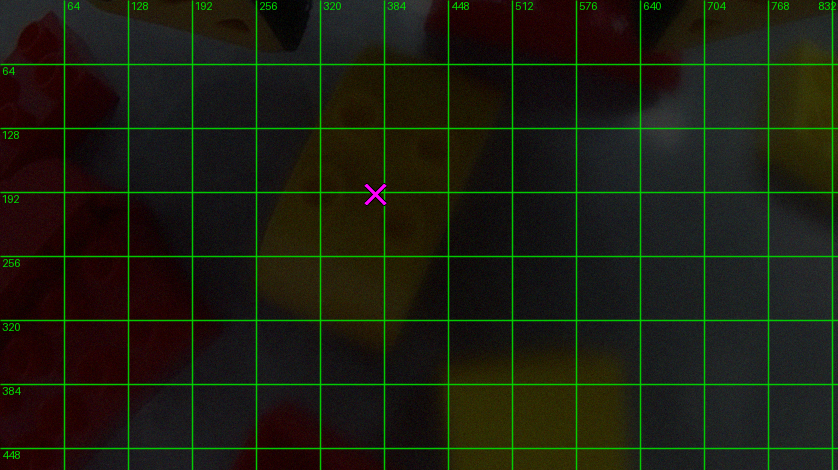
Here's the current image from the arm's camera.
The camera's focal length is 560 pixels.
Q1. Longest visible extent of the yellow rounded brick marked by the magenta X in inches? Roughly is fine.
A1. about 2 inches

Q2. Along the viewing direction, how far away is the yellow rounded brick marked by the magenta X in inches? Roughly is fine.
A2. about 4 inches

